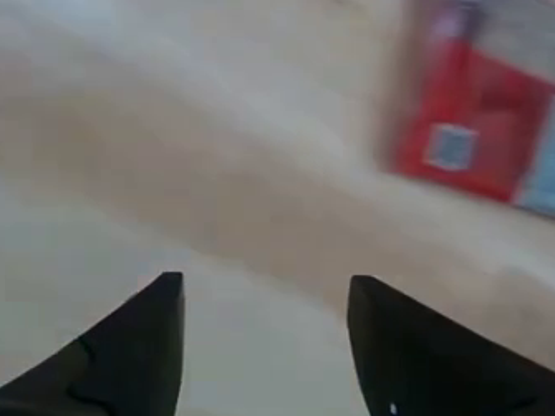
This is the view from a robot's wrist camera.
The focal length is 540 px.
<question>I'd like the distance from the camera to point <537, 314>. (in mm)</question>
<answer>Approximately 220 mm</answer>
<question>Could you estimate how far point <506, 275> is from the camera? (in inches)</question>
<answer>Approximately 8.3 in</answer>
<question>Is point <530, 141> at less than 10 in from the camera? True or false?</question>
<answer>True</answer>
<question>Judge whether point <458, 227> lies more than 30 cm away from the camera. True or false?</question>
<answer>False</answer>
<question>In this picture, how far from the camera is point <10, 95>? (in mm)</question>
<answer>Approximately 130 mm</answer>
